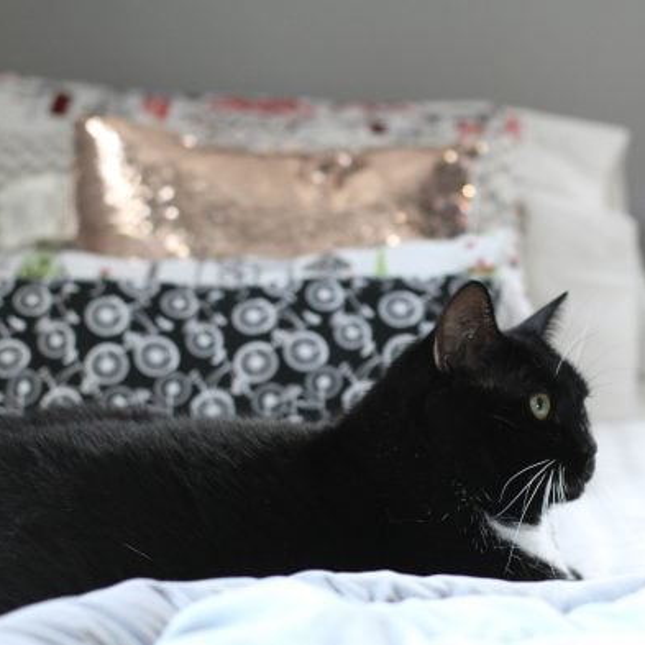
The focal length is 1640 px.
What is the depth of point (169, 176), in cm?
184.8
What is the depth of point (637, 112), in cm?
228.7
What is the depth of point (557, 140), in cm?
209.8
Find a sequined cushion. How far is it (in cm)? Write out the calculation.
Pixel: (258, 196)
Edge pixels: (77, 192), (468, 199)
Size in pixels = sqrt((468 - 77)^2 + (199 - 192)^2) = 391 px
Physical size: about 44.0 cm
Distance = focal length * physical size / size in pixels = 1640 * 44.0 / 391 = 184.6 cm
